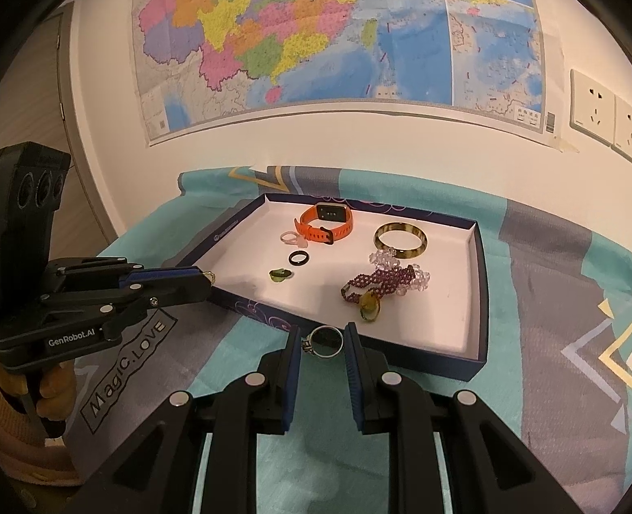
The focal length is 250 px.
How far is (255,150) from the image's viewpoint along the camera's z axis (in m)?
0.436

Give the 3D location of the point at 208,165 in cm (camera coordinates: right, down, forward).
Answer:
(-25.0, -21.5, 51.8)

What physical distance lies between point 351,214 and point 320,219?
0.050m

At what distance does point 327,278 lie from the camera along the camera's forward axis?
24.5cm

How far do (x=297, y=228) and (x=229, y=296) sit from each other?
131 mm

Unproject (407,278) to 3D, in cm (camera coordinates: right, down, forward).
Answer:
(8.0, 1.8, 20.7)

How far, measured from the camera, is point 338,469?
0.362ft

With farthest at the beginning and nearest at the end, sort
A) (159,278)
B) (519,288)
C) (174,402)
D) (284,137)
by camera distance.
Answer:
(284,137), (519,288), (159,278), (174,402)

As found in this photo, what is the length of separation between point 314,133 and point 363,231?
0.190 meters

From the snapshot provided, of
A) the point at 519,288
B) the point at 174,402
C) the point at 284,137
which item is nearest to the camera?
the point at 174,402

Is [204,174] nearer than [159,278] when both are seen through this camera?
No

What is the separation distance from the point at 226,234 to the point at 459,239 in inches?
11.49

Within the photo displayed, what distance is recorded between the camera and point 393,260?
231 mm

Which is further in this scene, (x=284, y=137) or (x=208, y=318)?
(x=284, y=137)

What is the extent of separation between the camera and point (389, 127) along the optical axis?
1.011 feet

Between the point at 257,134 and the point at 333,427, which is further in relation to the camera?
the point at 257,134

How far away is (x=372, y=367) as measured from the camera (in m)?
0.086

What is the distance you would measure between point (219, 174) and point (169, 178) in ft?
0.912

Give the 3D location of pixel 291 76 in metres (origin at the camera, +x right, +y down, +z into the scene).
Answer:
(-0.040, -0.287, 0.318)

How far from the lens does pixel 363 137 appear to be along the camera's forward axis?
33.4 centimetres

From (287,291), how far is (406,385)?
177mm

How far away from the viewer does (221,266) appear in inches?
11.06

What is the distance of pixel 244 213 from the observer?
334 mm
